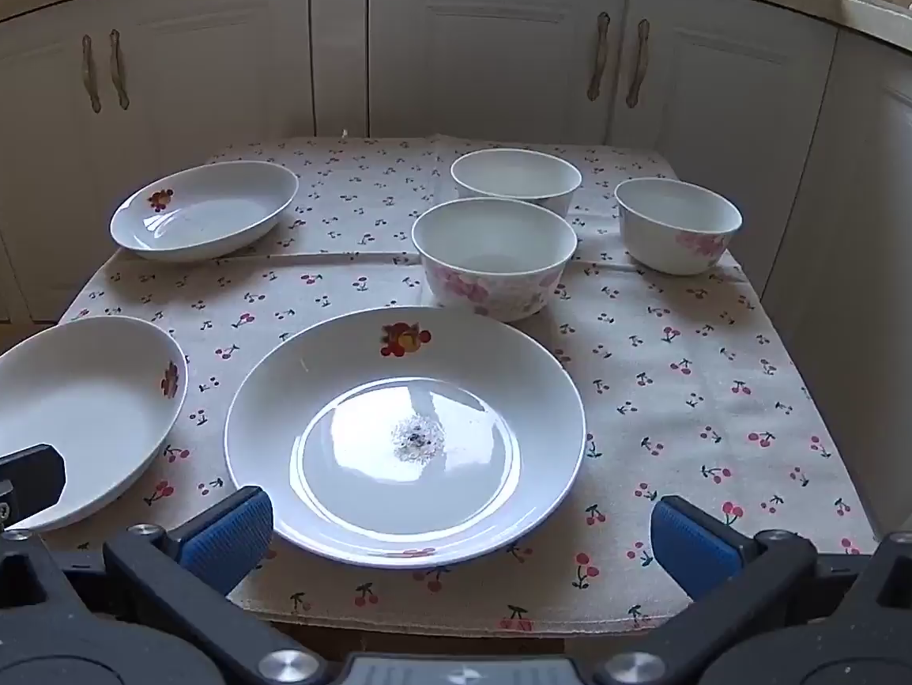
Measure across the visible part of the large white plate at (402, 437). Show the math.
Real size ≈ 18.1 cm
Edge pixels: (225, 437), (585, 437)
Size in the image = 585 - 225 = 360 px
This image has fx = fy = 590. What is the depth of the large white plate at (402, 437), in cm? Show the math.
Depth = focal length * real size / size in the image = 590 * 18.1 / 360 = 29.7 cm
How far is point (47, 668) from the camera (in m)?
0.04
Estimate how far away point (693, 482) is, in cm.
30.2
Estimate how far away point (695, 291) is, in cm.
44.8
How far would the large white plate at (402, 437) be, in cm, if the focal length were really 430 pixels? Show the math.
Depth = focal length * real size / size in the image = 430 * 18.1 / 360 = 21.6 cm
